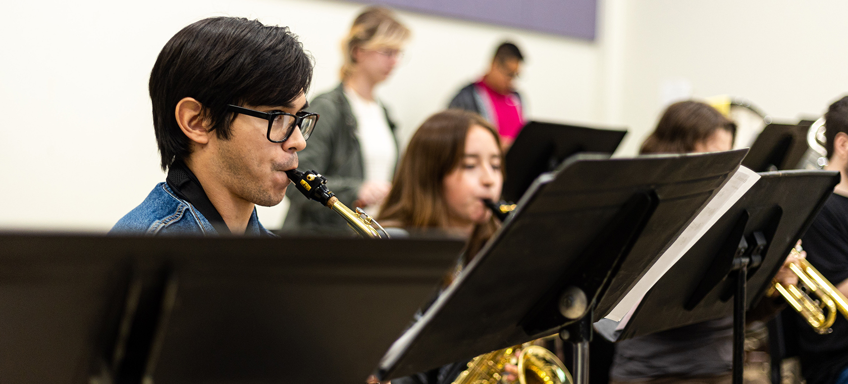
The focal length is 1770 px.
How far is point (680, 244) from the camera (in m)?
2.391
